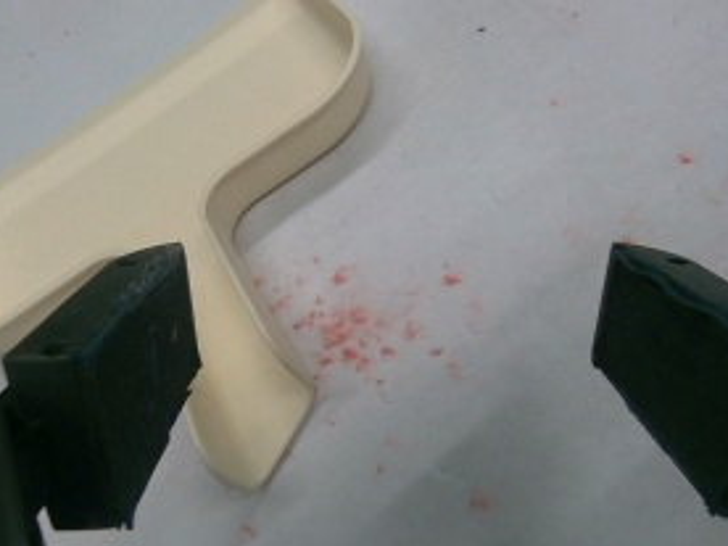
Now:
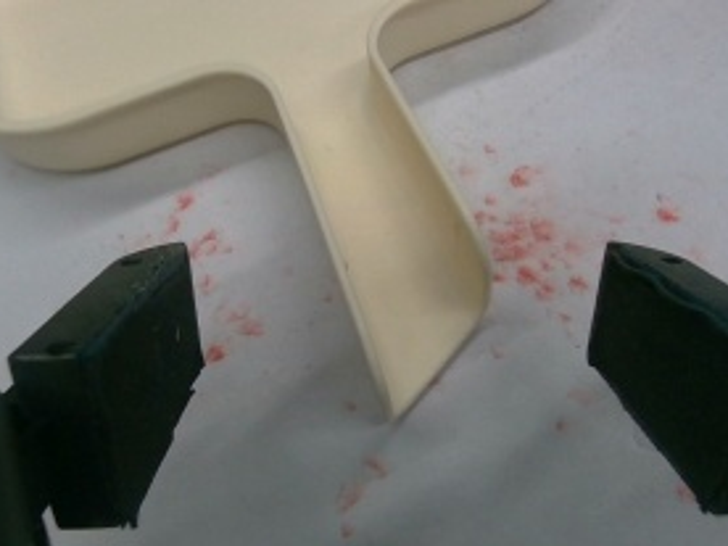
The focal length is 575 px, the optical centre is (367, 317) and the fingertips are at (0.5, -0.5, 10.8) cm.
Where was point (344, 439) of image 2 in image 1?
[225, 513]
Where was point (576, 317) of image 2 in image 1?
[389, 379]
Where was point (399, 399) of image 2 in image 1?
[260, 474]
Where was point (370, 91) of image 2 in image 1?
[208, 251]
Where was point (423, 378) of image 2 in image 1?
[276, 454]
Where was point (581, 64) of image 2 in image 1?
[381, 172]
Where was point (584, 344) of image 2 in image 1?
[397, 398]
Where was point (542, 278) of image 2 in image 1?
[360, 354]
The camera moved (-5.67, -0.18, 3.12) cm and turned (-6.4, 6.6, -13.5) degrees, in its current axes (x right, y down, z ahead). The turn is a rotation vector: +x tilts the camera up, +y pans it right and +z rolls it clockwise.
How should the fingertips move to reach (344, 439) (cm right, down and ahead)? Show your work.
In image 1: (225, 513)
Lens distortion: small
With the camera's turn undone = (225, 513) rotated by (6.4, -6.6, 13.5) degrees = (122, 404)
Disparity in x = 122 - 344 = -222 px
Pixels from centre = 122 - 367 = -245 px
Depth = (focal length * move right - pixels from centre * move ahead) / disparity = (575 * (-5.67) - (-245) * 3.12) / (-222) = (-3260.25 - (-764.4)) / (-222) = -2495.85 / (-222) = 11.2 cm
Right of the camera = (x - centre x) * depth / focal length = (344 - 367) * 11.2 / 575 = -0.4 cm
Down from the camera = (y - centre y) * depth / focal length = (439 - 317) * 11.2 / 575 = 2.4 cm
Offset = (right, down, depth) - fingertips = (-0.4, 2.4, 11.2) - (0.5, -0.5, 10.8) = (-0.9, 2.9, 0.4) cm
Between the fingers? no
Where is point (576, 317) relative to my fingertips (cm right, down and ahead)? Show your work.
In image 1: (389, 379)
Lens distortion: small
With the camera's turn undone = (389, 379) rotated by (6.4, -6.6, 13.5) degrees = (316, 311)
Disparity in x = 316 - 576 = -260 px
Pixels from centre = 316 - 367 = -51 px
Depth = (focal length * move right - pixels from centre * move ahead) / disparity = (575 * (-5.67) - (-51) * 3.12) / (-260) = (-3260.25 - (-159.12)) / (-260) = -3101.13 / (-260) = 11.9 cm
Right of the camera = (x - centre x) * depth / focal length = (576 - 367) * 11.9 / 575 = 4.3 cm
Down from the camera = (y - centre y) * depth / focal length = (317 - 317) * 11.9 / 575 = 0.0 cm
Offset = (right, down, depth) - fingertips = (4.3, 0.0, 11.9) - (0.5, -0.5, 10.8) = (3.8, 0.5, 1.1) cm
Between the fingers? maybe
